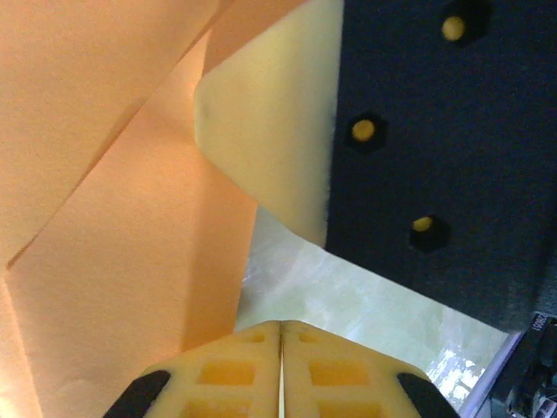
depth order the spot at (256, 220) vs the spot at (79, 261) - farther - the spot at (256, 220)
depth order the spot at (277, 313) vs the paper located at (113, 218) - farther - the spot at (277, 313)
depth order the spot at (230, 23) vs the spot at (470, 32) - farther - the spot at (230, 23)
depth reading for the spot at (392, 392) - 58 mm
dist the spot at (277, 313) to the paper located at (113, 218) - 55 mm
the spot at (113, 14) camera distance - 63 mm
